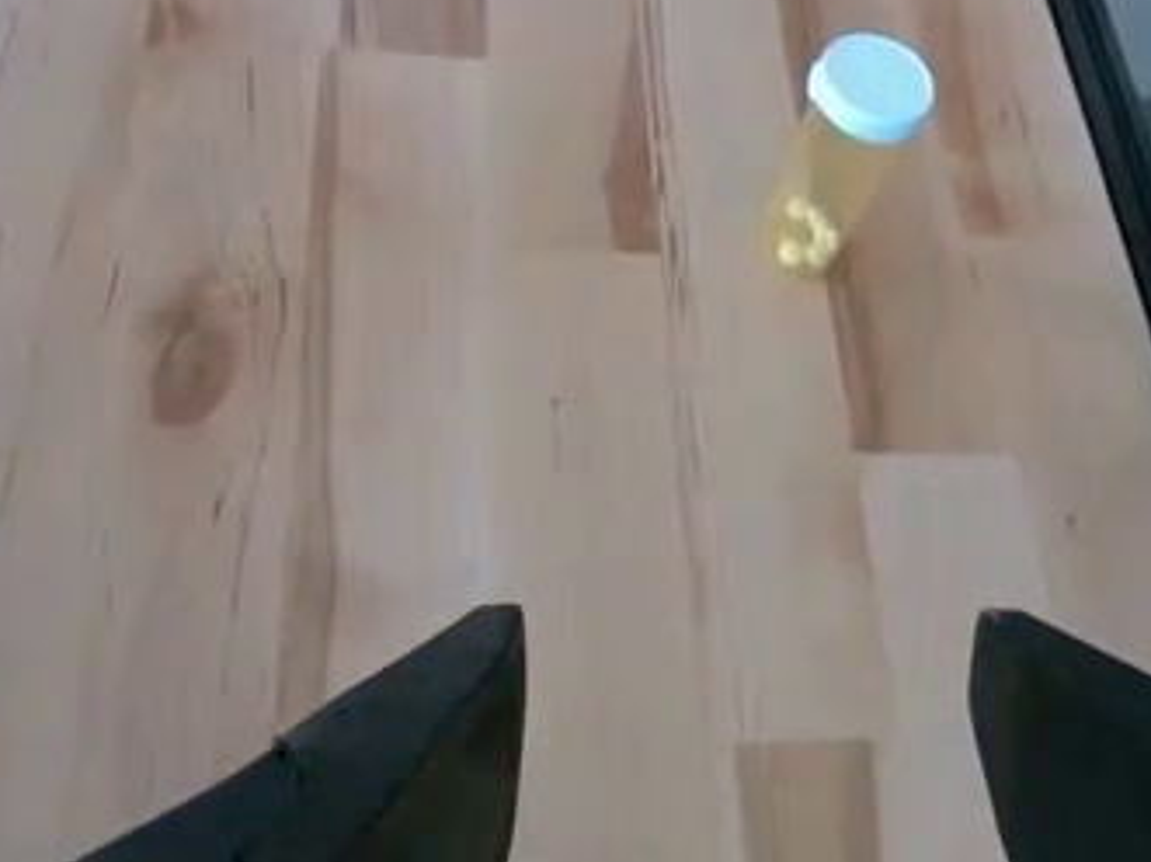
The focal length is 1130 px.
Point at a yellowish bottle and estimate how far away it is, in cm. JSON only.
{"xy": [857, 126], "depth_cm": 24.8}
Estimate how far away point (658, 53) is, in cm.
32.4
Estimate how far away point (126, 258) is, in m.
0.262
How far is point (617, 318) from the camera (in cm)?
28.2
